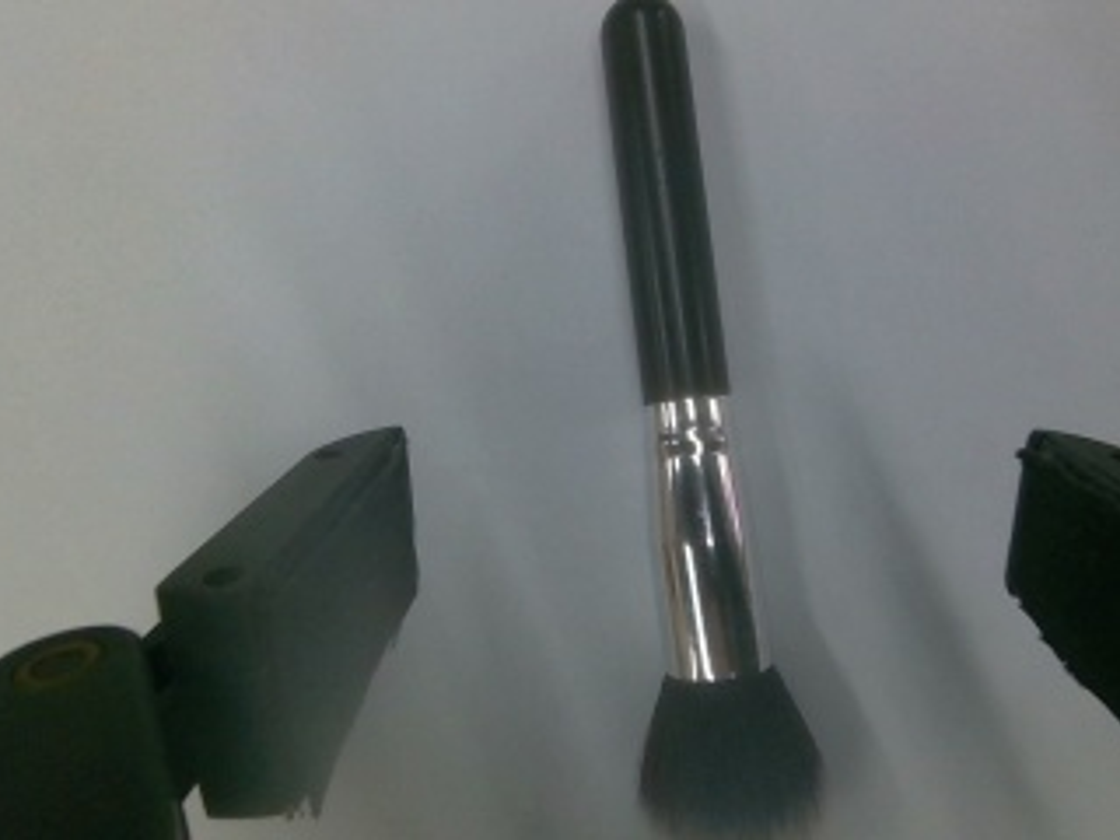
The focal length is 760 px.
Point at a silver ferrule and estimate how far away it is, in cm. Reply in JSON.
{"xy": [719, 652], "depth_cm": 12.9}
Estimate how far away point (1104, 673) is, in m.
0.08
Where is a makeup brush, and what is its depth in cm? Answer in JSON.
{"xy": [729, 775], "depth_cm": 10.8}
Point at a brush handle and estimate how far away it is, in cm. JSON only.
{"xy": [656, 152], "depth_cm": 14.2}
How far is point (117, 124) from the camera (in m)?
0.17
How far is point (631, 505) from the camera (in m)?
0.16
